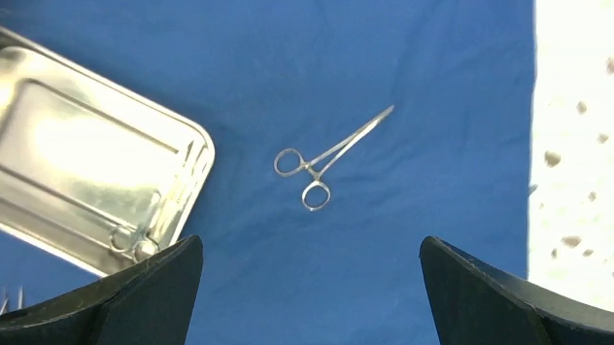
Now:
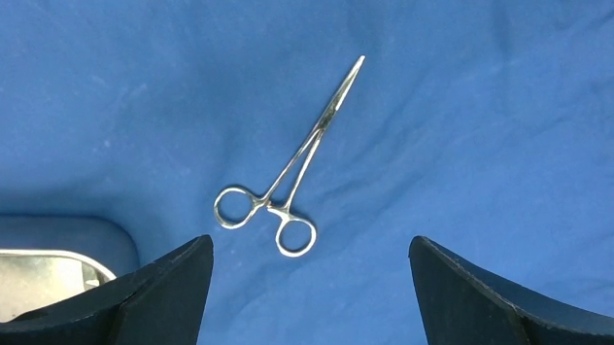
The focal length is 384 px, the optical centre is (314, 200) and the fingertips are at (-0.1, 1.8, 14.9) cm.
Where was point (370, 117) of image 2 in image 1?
[388, 141]
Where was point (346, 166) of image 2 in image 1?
[362, 165]
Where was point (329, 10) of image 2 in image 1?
[384, 77]
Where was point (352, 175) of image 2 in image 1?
[364, 172]
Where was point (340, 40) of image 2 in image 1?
[384, 93]
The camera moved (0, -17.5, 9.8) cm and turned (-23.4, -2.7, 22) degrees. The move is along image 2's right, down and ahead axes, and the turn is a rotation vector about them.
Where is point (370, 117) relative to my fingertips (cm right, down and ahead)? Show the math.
Match in image 1: (388, 141)
Lens distortion: small
With the camera's turn undone = (388, 141) rotated by (23.4, 2.7, -22) degrees = (355, -73)
Shift in y = -73 − 117 = -190 px
Pixels from centre = -73 − 200 = -273 px
Depth = (focal length × move down − pixels from centre × move ahead) / shift = (384 × (-17.5) − (-273) × 9.8) / (-190) = (-6720 − (-2675.4)) / (-190) = -4044.6 / (-190) = 21.3 cm
Right of the camera = (x − centre x) × depth / focal length = (370 − 314) × 21.3 / 384 = 3.1 cm
Down from the camera = (y − centre y) × depth / focal length = (117 − 200) × 21.3 / 384 = -4.6 cm
From the fingertips = (right, down, depth) − fingertips = (3.1, -4.6, 21.3) − (-0.1, 1.8, 14.9) = (3.2, -6.4, 6.4) cm
Would the fingertips close on that exact spot? no
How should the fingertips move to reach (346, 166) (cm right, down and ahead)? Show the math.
Match in image 1: (362, 165)
Lens distortion: small
With the camera's turn undone = (362, 165) rotated by (23.4, 2.7, -22) degrees = (336, -29)
Shift in y = -29 − 166 = -195 px
Pixels from centre = -29 − 200 = -229 px
Depth = (focal length × move down − pixels from centre × move ahead) / shift = (384 × (-17.5) − (-229) × 9.8) / (-195) = (-6720 − (-2244.2)) / (-195) = -4475.8 / (-195) = 23.0 cm
Right of the camera = (x − centre x) × depth / focal length = (346 − 314) × 23.0 / 384 = 1.9 cm
Down from the camera = (y − centre y) × depth / focal length = (166 − 200) × 23.0 / 384 = -2.0 cm
From the fingertips = (right, down, depth) − fingertips = (1.9, -2.0, 23.0) − (-0.1, 1.8, 14.9) = (2.0, -3.8, 8.1) cm
Would the fingertips close on that exact spot? no
